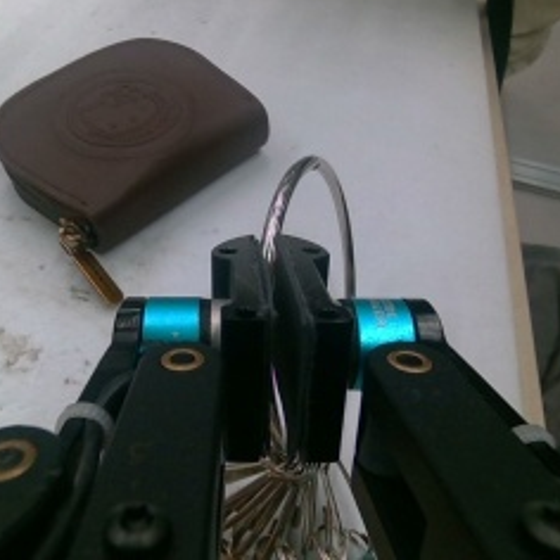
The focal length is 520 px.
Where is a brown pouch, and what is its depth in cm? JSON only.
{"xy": [126, 134], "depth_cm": 21.2}
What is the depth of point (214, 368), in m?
0.073
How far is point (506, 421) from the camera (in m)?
0.066
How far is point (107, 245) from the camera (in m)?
0.200
